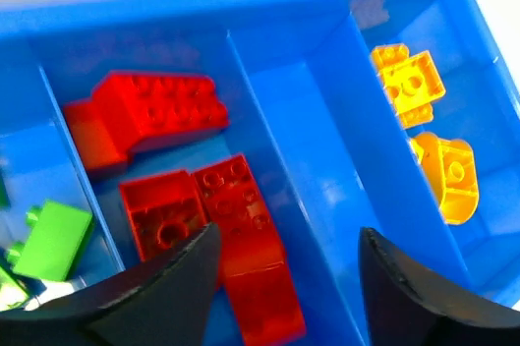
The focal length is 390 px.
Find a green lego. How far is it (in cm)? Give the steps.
Position in the image: (54, 246)
Edge pixels: (32, 276), (68, 207)
Apparent span = √((68 − 32)² + (276 − 207)²) = 78 px
Physical span ≈ 3.1 cm
Depth = focal length × physical span ÷ apparent span = 390 × 3.1 ÷ 78 = 15.5 cm
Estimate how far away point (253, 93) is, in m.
0.187
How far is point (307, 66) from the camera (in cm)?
27.7
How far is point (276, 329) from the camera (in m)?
0.192
